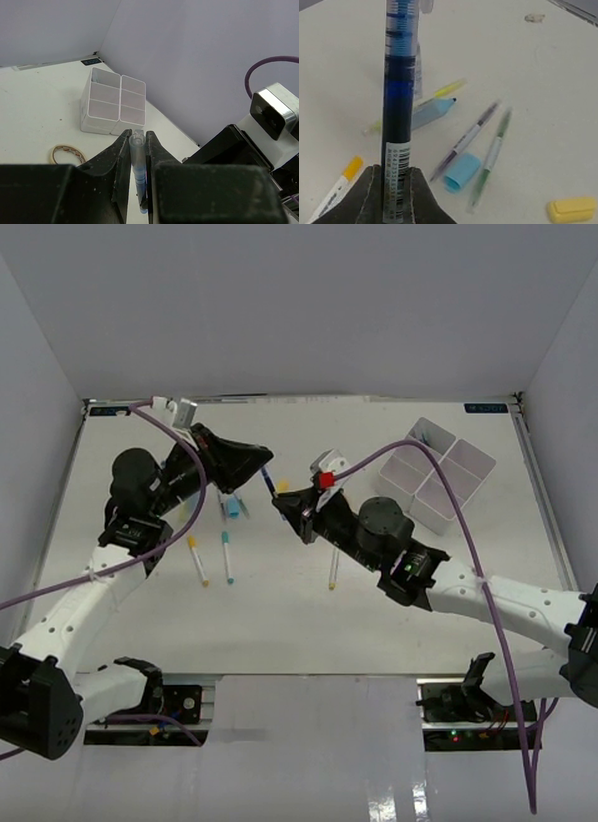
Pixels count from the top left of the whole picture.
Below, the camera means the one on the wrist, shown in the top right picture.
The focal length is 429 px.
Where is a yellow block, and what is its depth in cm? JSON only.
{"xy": [572, 209], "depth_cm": 42.0}
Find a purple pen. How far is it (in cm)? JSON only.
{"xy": [466, 142], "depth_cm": 49.5}
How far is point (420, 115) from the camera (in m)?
0.52
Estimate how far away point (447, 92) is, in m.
0.55
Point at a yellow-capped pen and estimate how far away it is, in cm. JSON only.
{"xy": [340, 180], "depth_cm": 47.1}
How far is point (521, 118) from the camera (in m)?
0.52
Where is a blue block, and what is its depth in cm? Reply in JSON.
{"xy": [462, 172], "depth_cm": 45.7}
